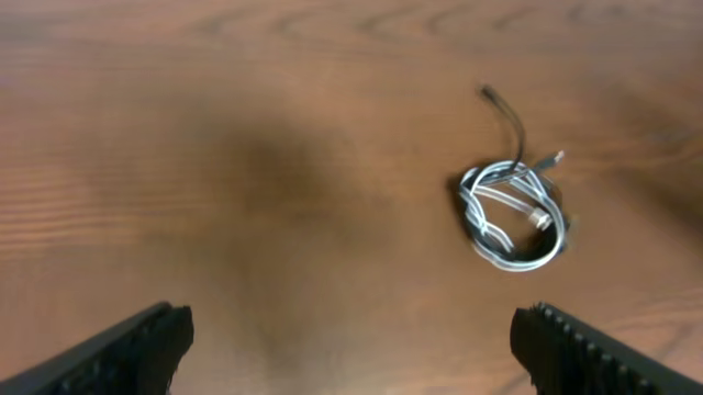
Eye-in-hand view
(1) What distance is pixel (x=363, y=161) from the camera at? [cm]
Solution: 39.2 cm.
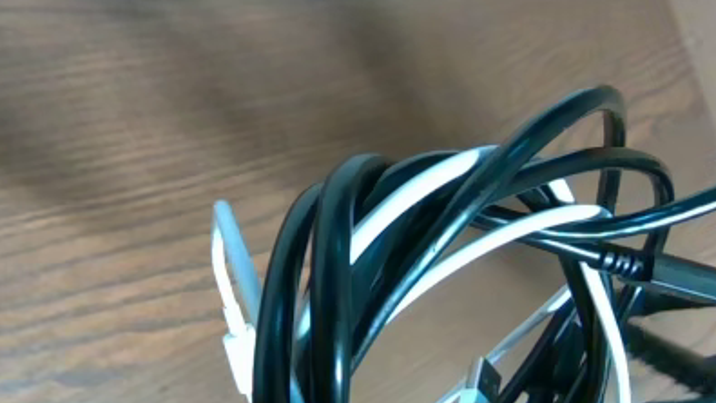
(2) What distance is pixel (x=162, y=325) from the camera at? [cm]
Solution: 31.0 cm.
